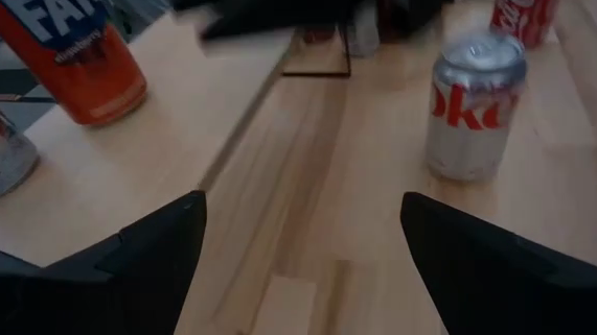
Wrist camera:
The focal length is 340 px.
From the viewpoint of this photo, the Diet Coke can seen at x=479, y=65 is 24cm away.
